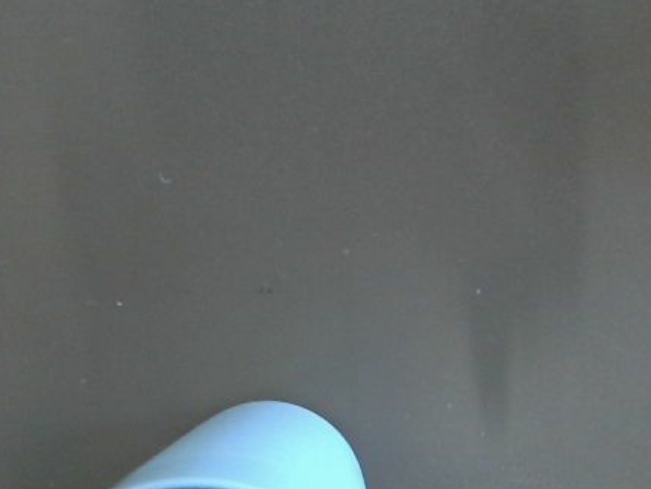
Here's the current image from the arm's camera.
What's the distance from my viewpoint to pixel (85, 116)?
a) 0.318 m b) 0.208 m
b
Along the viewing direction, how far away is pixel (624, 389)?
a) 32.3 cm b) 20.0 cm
b
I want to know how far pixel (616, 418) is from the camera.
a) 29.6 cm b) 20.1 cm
b
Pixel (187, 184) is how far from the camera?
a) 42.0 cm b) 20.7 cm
b
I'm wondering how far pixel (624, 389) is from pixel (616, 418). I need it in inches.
0.4 in
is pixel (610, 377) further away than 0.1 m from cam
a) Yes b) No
a
